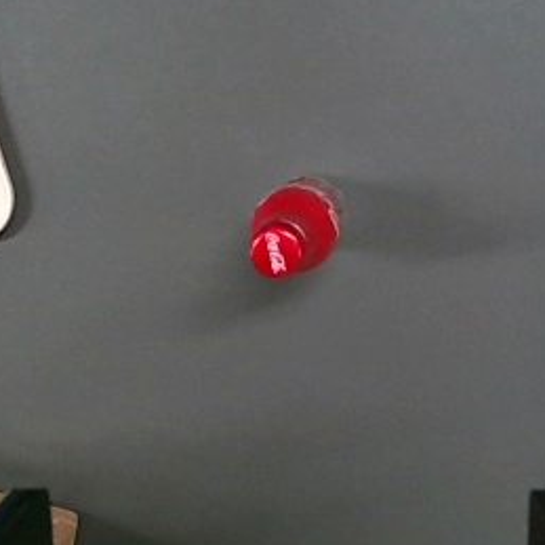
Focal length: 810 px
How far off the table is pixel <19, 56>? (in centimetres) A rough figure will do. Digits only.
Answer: 0
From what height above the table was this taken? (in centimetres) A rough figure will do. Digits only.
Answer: 59
